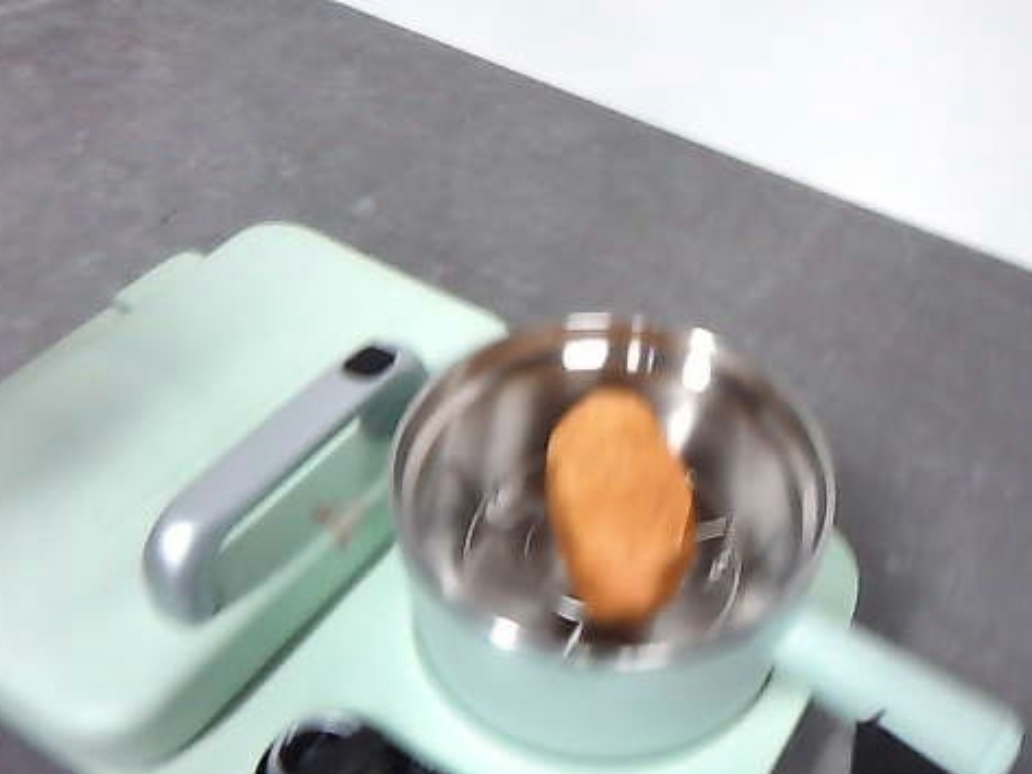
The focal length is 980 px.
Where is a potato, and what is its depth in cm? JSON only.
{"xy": [619, 501], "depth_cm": 33.7}
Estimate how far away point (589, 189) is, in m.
0.68
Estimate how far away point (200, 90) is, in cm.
71.3
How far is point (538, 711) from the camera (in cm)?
33.3
